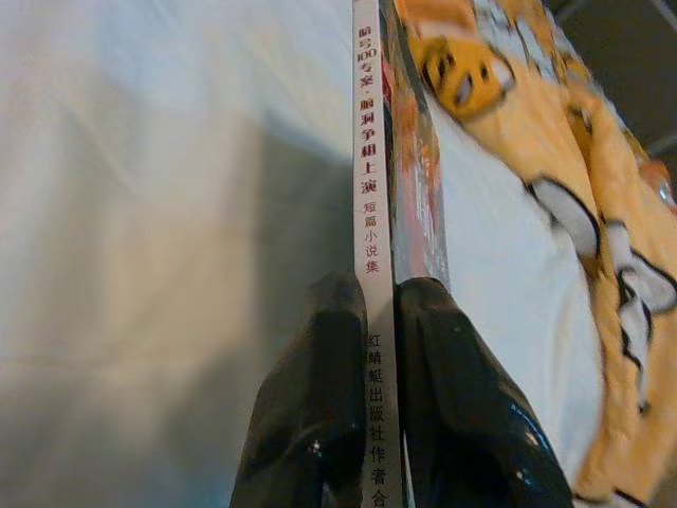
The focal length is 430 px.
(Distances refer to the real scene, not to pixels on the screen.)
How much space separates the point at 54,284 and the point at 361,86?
10.3 centimetres

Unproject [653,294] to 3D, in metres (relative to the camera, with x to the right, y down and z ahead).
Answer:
(0.296, 0.037, 0.407)

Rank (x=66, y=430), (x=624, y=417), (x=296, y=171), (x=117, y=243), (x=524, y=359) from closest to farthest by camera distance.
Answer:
1. (x=66, y=430)
2. (x=117, y=243)
3. (x=296, y=171)
4. (x=524, y=359)
5. (x=624, y=417)

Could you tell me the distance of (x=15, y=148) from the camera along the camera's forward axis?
131mm

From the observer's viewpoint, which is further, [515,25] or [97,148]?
[515,25]

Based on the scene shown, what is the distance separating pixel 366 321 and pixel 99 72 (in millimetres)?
147

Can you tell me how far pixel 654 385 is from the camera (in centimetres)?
39.0

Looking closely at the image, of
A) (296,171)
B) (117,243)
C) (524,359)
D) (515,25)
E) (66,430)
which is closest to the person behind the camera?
(66,430)

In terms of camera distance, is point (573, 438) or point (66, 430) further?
point (573, 438)

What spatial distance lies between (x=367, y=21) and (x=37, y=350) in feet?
0.422

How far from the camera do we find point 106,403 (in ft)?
0.390

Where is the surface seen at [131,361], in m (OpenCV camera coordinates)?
(-0.062, 0.031, 0.127)

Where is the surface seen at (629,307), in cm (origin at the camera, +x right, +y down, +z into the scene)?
(25.5, 4.6, 38.0)

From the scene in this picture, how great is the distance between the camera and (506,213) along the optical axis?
34.1 centimetres

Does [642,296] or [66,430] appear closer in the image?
[66,430]

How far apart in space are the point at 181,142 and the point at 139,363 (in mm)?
89

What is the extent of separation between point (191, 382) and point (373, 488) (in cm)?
7.9

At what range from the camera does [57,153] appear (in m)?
0.138

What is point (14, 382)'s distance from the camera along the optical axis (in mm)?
108

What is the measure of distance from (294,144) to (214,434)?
0.450 ft

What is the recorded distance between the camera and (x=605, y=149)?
0.435m

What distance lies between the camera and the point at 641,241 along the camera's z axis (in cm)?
41.4

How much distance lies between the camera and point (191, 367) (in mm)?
137
